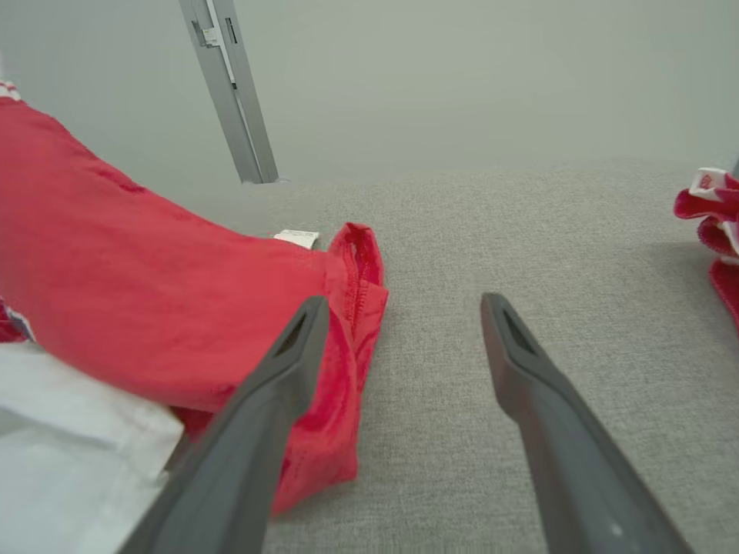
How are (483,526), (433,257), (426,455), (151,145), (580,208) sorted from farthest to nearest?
1. (151,145)
2. (580,208)
3. (433,257)
4. (426,455)
5. (483,526)

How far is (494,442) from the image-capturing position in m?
0.157

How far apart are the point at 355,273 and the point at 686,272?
0.679ft

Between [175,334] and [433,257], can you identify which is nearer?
[175,334]

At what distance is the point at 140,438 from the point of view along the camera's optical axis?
0.142 m

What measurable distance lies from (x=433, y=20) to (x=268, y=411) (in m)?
0.661

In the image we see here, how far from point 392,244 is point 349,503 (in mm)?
171

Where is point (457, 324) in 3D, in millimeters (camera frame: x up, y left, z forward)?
(-26, -49, 208)

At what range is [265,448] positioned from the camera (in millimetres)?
68

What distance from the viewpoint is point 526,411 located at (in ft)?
0.249

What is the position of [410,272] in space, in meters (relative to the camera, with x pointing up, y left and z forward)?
(0.003, -0.027, 0.246)

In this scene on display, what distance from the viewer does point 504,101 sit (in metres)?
0.643

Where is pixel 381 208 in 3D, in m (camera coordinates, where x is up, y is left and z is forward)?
(0.058, -0.011, 0.323)

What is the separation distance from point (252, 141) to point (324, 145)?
0.418 feet

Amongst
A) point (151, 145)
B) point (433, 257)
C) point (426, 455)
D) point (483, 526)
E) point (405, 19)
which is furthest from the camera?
point (151, 145)

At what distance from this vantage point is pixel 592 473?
0.193 ft

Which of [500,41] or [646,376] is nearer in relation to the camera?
[646,376]

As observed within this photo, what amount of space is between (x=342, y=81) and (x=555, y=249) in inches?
20.07

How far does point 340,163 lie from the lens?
0.714 m

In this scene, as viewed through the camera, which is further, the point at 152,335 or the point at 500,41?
the point at 500,41

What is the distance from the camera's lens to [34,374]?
148 millimetres

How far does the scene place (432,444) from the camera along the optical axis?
0.522ft

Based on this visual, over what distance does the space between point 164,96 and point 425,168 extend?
464mm
